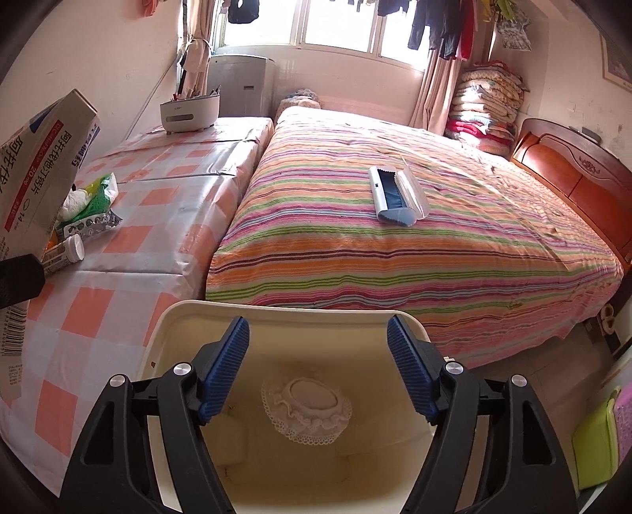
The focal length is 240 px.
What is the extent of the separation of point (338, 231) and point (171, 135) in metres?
0.71

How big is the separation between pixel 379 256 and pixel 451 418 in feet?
0.76

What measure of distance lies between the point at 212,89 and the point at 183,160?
1787mm

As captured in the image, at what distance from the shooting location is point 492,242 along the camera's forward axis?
32.2 centimetres

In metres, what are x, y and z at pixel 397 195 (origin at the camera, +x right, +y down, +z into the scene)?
(0.128, -0.102, 0.362)

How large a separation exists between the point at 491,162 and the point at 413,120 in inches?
60.49

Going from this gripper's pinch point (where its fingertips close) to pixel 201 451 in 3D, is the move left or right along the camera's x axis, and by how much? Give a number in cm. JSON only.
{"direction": "left", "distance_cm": 3.1}

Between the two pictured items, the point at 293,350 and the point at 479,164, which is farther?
the point at 479,164

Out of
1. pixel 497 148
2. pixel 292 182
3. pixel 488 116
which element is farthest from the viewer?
pixel 497 148

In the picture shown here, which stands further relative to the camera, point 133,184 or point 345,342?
point 133,184

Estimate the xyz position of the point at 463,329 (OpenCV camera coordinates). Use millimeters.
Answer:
(261, 124, 366)

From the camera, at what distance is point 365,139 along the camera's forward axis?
0.67 m

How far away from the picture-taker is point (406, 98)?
2.16 metres

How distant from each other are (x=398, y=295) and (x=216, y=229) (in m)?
0.24

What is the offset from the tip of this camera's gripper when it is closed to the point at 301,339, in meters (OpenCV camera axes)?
(-0.014, 0.028, 0.061)

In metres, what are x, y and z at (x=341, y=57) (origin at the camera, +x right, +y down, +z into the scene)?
(0.252, -2.105, 1.870)

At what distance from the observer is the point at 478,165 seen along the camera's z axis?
0.84 meters

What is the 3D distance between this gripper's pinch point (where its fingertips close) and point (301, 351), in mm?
79

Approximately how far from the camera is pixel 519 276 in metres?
0.32

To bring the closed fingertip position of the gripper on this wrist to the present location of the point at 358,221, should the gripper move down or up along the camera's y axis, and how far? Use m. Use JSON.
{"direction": "up", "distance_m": 0.084}

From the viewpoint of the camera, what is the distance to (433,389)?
0.209ft

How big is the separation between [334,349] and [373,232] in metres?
0.15

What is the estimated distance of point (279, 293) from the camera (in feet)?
0.85

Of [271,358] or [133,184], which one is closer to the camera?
[271,358]

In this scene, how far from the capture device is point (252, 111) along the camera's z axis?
1742 mm

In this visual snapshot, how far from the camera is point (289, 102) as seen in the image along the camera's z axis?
1885 millimetres

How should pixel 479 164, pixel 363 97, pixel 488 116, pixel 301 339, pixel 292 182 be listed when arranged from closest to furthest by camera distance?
pixel 301 339
pixel 292 182
pixel 479 164
pixel 488 116
pixel 363 97
